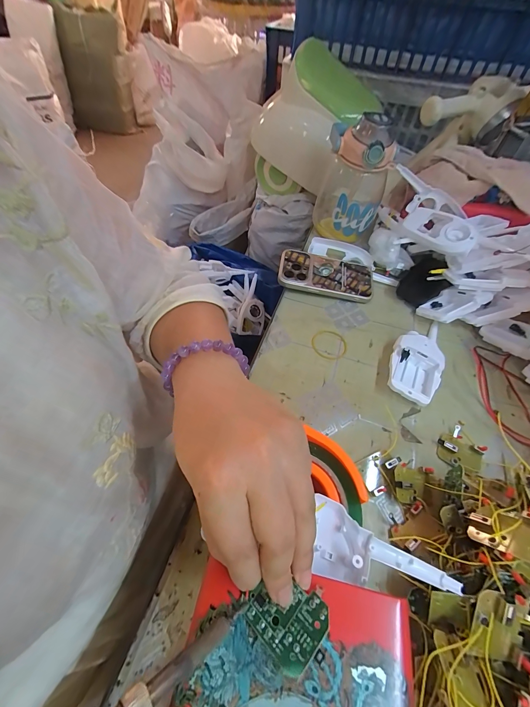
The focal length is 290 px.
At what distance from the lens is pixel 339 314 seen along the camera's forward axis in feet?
1.419

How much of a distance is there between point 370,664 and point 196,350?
0.201m

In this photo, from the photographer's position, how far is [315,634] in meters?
0.143

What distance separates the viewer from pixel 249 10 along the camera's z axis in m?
1.802

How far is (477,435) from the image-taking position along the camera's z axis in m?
0.319

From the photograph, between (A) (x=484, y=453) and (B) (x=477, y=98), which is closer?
(A) (x=484, y=453)

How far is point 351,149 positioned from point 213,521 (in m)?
0.515

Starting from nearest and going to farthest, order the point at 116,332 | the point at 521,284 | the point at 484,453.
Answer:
the point at 116,332 < the point at 484,453 < the point at 521,284

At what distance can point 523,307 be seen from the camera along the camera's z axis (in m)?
0.383

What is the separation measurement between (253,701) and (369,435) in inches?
9.16

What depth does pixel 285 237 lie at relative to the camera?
0.734 m

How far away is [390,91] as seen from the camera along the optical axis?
732mm

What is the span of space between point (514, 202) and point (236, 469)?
1.884 feet

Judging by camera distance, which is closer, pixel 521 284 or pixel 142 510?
pixel 142 510

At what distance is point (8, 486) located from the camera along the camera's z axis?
0.162 m

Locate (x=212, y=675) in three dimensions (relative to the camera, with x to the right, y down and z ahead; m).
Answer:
(-0.026, 0.158, 0.141)

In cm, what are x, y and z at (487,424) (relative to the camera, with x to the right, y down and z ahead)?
(25.5, 8.1, 32.8)

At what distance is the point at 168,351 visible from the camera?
0.283 meters

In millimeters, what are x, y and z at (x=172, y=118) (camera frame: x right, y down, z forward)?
(-375, -952, 1161)

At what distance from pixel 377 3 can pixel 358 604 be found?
3.891 ft

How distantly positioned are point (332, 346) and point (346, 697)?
1.018ft

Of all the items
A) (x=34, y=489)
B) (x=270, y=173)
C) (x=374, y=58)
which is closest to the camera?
(x=34, y=489)

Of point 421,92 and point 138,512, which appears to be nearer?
point 138,512
